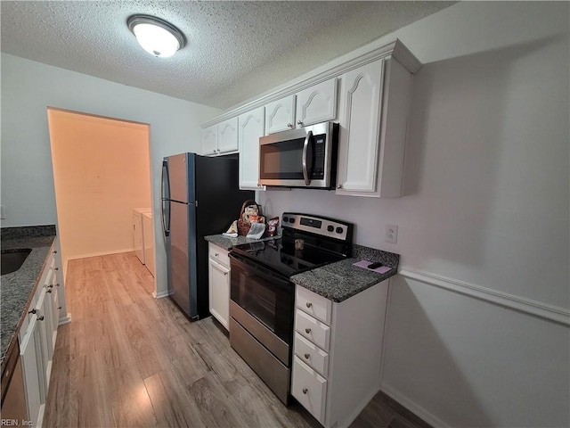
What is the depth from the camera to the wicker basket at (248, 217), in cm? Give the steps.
Edge pixels: (245, 200), (245, 236)
Real size across the view ≈ 35.2 cm
Apparent size = 236 - 200 = 36 px
Focal length ≈ 240 px
Depth = focal length · real size / apparent size = 240 · 35.2 / 36 = 234.7 cm
